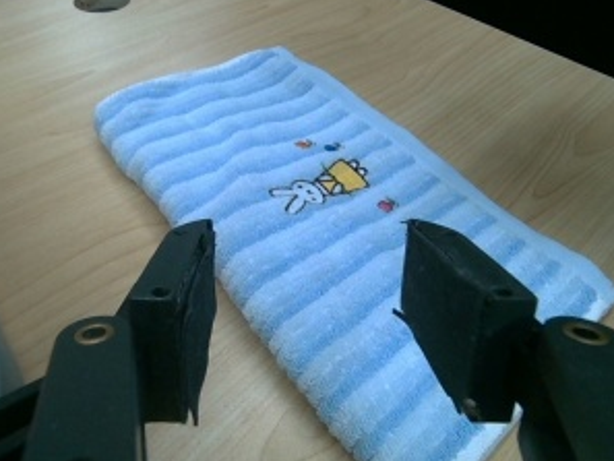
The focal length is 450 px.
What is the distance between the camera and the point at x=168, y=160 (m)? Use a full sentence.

The point at x=168, y=160 sits 0.232 m from the camera.

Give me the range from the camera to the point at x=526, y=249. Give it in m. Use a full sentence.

Looking through the camera, the point at x=526, y=249 is about 0.223 m away.

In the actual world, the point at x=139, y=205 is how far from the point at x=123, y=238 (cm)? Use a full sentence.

The direct distance between the point at x=139, y=205 and the point at x=123, y=238 works out to 2.3 cm.

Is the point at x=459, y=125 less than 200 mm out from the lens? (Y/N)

N

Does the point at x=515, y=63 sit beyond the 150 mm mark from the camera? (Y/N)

Y

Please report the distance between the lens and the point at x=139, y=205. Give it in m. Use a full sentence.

Looking through the camera, the point at x=139, y=205 is about 0.235 m away.

